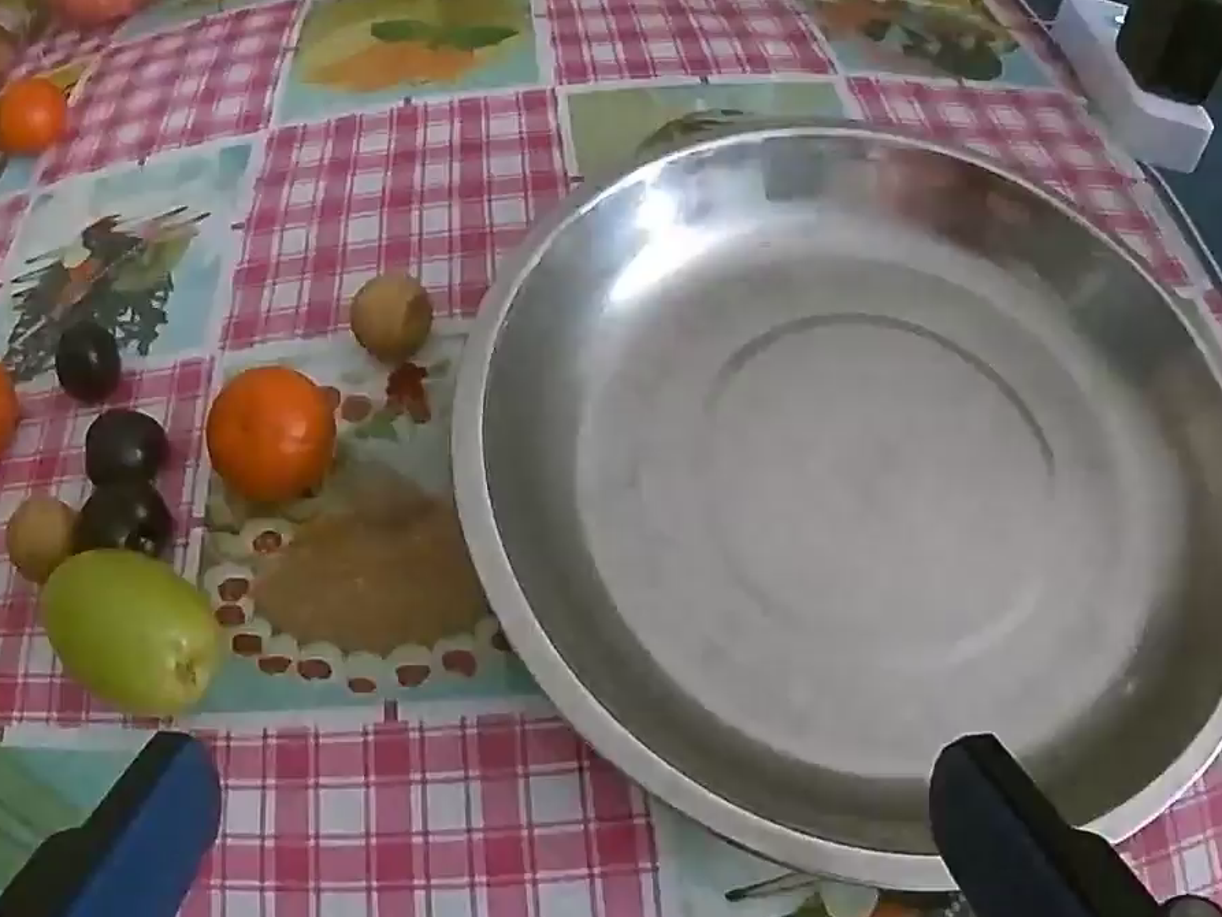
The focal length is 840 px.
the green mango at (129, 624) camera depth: 18.1 centimeters.
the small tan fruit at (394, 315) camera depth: 23.9 centimeters.
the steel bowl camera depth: 23.2 centimeters.
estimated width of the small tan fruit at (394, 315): 2.5 centimeters.
